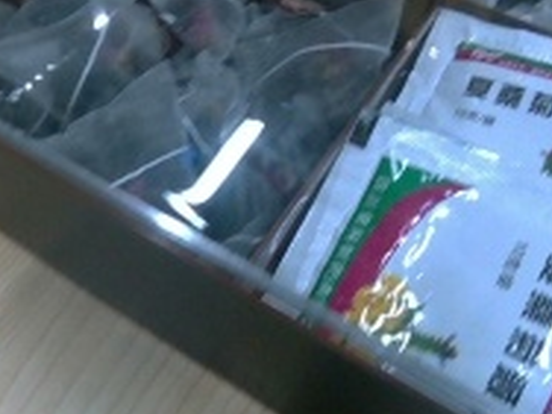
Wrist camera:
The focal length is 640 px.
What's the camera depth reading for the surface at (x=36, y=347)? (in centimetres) 18.5cm
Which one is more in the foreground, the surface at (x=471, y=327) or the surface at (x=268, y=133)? the surface at (x=471, y=327)
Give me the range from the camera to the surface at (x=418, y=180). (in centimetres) 16.3cm
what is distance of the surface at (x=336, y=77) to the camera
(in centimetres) 18.0cm
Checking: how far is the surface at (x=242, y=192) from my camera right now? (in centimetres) 16.6cm
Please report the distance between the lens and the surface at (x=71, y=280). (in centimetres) 19.8cm
